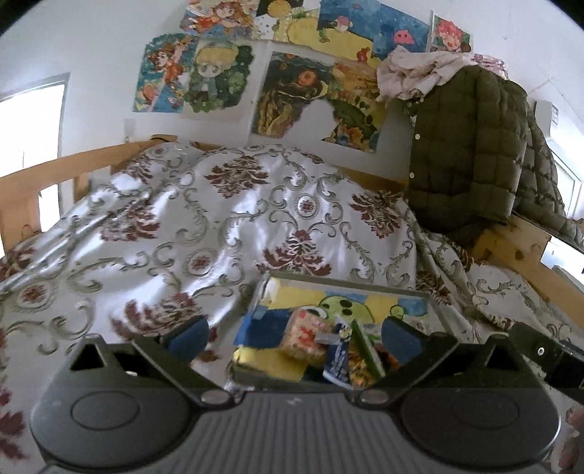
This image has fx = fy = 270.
Prompt: what is distance of the tray near x=343, y=284 to the camera
Response: 21.2 inches

Prompt: Quick one: depth of the spot at x=203, y=181?
Response: 25.1 inches

Prompt: What depth does the camera see the spot at x=241, y=178 at?
Response: 26.0 inches

Prompt: At what distance from the camera does the spot at x=277, y=194 appear?
Response: 26.0 inches

Prompt: Could you check if the spot at x=169, y=71 is closer to the camera than 15 inches?
Response: no

